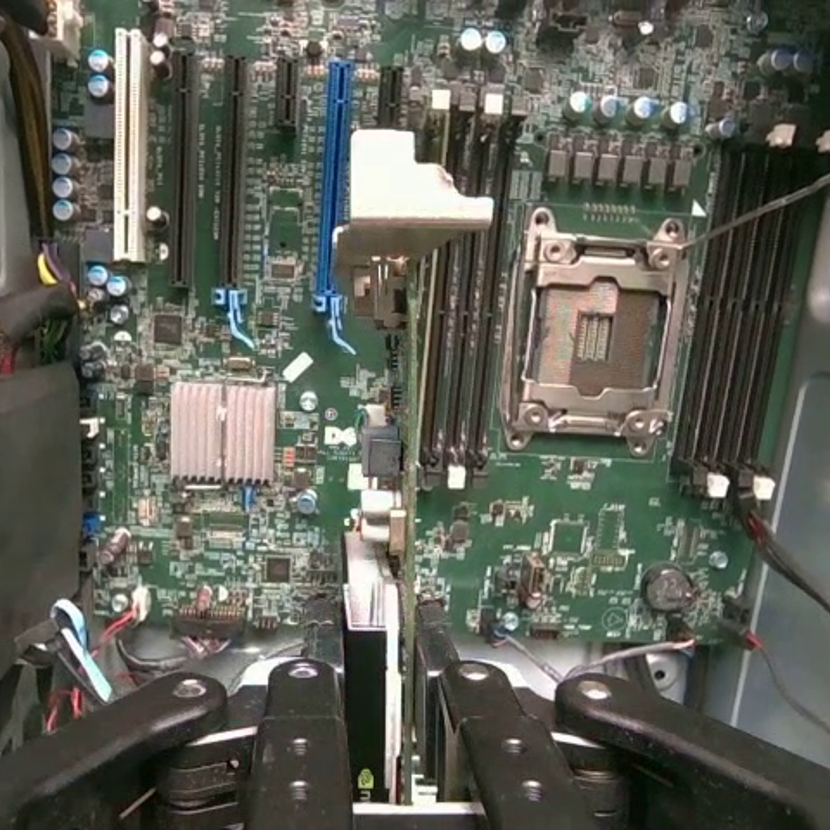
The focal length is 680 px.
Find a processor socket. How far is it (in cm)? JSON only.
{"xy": [595, 303], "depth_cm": 28.8}
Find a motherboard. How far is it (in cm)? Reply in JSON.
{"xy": [564, 376], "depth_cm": 29.4}
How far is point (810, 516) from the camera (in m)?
0.286
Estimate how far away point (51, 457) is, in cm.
24.6
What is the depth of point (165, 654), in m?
0.322
